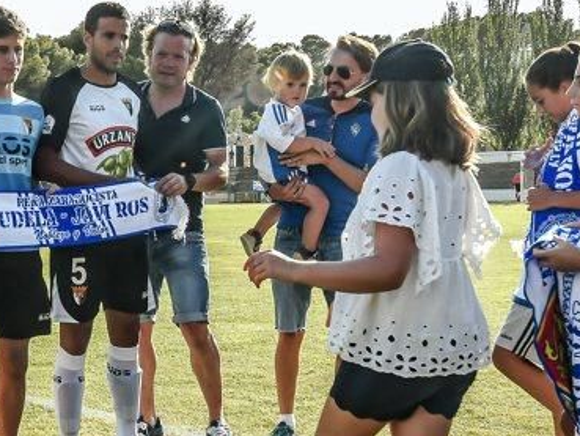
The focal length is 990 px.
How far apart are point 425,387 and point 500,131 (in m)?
67.5

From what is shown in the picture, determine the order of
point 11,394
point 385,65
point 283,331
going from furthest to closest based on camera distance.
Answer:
point 283,331, point 11,394, point 385,65

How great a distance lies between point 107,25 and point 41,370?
12.3 feet

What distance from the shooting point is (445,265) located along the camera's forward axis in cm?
321

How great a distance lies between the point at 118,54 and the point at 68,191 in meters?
0.82

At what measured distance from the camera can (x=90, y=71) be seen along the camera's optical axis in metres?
5.60

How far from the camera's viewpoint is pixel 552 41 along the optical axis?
6948 centimetres

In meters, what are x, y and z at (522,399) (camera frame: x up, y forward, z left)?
(-1.31, 7.24, -1.69)

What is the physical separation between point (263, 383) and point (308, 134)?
251cm

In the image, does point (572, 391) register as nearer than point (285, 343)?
Yes

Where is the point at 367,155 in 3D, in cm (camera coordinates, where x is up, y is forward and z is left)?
(37, 599, -46)

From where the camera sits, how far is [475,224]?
3.35 metres

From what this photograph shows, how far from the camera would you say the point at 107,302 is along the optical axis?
5635 millimetres

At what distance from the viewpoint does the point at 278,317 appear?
5.99 metres

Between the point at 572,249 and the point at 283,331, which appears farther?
the point at 283,331

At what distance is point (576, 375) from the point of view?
3474 mm

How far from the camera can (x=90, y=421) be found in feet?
21.6

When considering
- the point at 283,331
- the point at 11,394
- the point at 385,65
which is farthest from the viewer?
the point at 283,331

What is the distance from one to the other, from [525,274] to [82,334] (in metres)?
2.60

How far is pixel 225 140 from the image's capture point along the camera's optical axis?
20.3 ft

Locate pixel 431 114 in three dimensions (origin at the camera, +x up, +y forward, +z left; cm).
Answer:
(33, 320, -45)

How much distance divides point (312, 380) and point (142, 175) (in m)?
2.71

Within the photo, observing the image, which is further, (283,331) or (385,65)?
(283,331)
